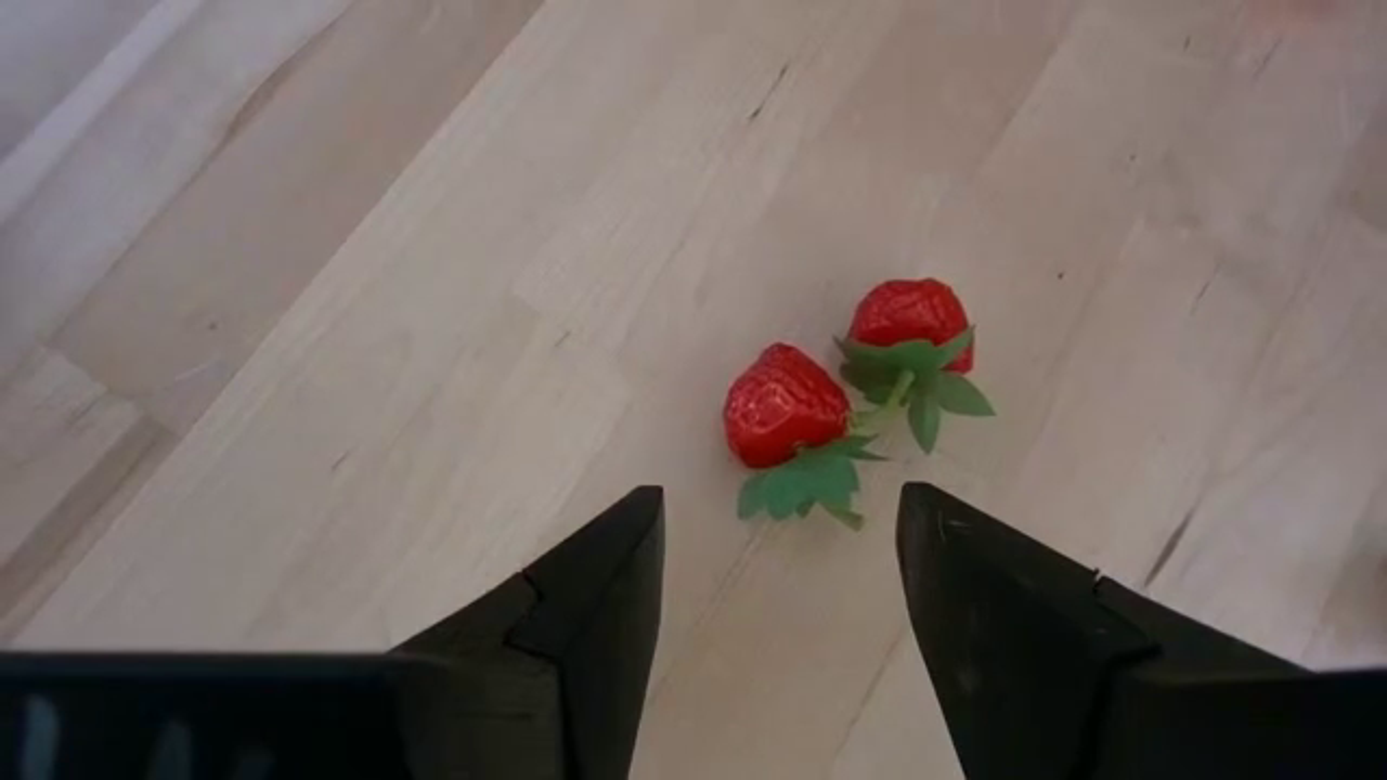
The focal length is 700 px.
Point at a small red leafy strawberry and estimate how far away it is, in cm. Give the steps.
Location: (787, 408)
Edge pixels: (793, 513), (808, 357)
Span in pixels = √((808 − 793)² + (513 − 357)²) = 157 px
Real span ≈ 3.8 cm
Distance from the camera = focal length × real span ÷ span in pixels = 700 × 3.8 ÷ 157 = 16.9 cm
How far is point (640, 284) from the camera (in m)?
0.195
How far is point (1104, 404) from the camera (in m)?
0.196
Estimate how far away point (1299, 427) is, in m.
0.198
